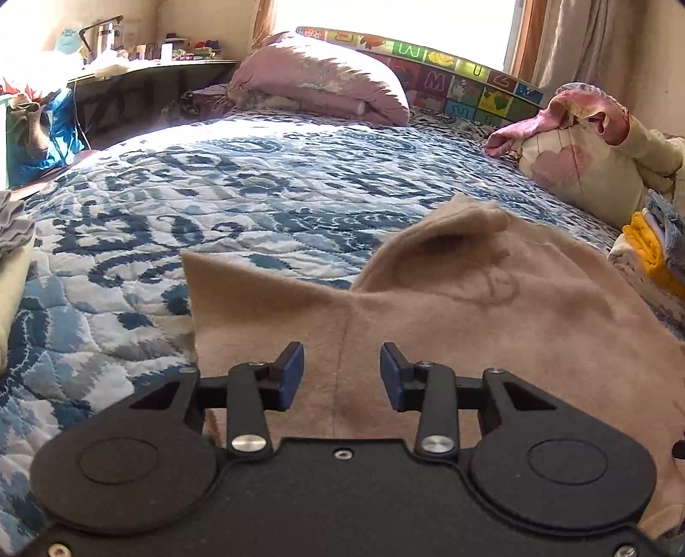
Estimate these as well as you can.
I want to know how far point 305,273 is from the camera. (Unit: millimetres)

Somewhere near 274 millimetres.

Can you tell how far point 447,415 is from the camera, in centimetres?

Roughly 6.9 centimetres from the viewpoint.

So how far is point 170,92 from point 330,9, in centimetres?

About 103.7 centimetres.

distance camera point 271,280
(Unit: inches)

Somewhere near 8.6 inches.

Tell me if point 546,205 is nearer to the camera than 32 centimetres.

No.

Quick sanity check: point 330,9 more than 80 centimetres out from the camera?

Yes.

